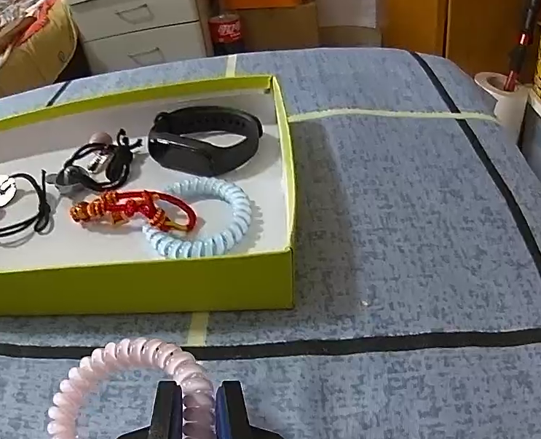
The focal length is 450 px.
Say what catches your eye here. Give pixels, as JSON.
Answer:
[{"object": "light blue coil tie", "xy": [205, 225]}, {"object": "black elastic tie", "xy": [16, 214]}, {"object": "pink coil hair tie", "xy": [125, 400]}, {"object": "black wristband", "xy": [205, 137]}]

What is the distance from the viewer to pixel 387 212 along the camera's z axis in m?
0.212

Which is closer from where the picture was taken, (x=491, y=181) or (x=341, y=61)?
(x=491, y=181)

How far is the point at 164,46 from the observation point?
4.259 feet

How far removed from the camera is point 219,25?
1393 millimetres

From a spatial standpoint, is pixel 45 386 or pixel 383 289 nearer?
pixel 45 386

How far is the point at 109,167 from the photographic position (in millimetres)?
248

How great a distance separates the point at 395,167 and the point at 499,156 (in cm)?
7.0

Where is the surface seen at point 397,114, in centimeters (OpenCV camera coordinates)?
(8.4, -6.9, 28.1)

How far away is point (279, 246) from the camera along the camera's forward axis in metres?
0.200

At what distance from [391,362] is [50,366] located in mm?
133

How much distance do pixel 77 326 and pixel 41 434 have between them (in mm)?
51

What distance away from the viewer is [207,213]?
0.719ft

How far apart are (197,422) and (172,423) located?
21 millimetres

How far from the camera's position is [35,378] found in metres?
0.153

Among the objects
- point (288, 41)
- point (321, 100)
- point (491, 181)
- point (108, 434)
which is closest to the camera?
point (108, 434)

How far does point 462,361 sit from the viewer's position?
150 mm

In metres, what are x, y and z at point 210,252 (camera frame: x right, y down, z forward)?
(-0.026, 0.014, 0.192)
